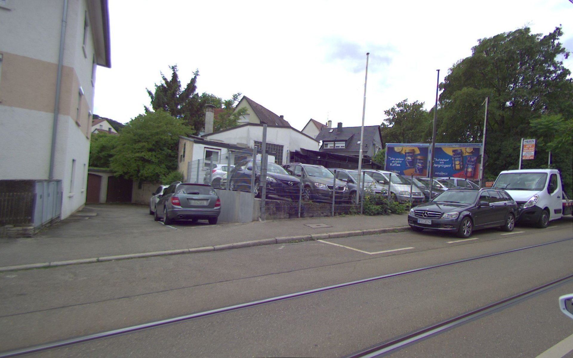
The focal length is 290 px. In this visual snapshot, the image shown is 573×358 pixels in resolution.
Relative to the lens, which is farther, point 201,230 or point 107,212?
point 107,212

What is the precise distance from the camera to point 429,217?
880 centimetres

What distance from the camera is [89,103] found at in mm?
17520

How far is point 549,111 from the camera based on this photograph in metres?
23.1

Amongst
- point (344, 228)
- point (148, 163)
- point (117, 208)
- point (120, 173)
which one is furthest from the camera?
point (120, 173)

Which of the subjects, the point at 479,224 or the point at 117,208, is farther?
the point at 117,208

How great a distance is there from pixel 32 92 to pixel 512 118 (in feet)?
119

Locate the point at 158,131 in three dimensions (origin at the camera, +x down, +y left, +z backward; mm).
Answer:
(-3668, 10011, -22517)

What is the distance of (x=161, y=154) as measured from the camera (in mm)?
22639

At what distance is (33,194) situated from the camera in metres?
7.01

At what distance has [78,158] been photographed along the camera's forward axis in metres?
14.3

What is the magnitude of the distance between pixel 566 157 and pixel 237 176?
1107 inches

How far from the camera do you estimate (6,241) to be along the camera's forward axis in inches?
245

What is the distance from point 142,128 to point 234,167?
1446 centimetres

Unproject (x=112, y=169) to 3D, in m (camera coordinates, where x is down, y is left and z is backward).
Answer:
(-0.84, 13.76, -23.01)

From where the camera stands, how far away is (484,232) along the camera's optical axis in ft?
30.4

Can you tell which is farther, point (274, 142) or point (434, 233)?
point (274, 142)

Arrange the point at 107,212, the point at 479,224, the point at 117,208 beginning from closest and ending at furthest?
the point at 479,224 → the point at 107,212 → the point at 117,208

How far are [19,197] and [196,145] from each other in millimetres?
12267

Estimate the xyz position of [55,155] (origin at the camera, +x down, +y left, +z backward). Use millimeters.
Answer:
(-833, 7960, -10038)

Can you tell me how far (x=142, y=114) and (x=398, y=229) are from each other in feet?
69.4

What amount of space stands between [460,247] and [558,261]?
170cm

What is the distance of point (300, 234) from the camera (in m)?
7.97
